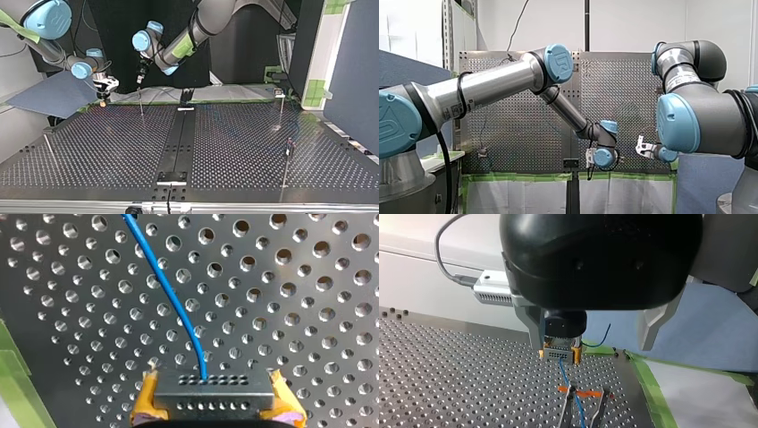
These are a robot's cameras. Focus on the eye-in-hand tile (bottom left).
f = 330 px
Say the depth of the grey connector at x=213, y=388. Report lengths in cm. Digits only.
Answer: 11.3
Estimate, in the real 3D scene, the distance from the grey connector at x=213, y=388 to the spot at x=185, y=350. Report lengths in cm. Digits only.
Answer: 11.9
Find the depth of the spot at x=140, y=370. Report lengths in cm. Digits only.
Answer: 24.9
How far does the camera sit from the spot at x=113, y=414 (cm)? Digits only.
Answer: 27.9
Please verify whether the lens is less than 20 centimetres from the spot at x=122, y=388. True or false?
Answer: false
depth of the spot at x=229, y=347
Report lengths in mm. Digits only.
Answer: 222
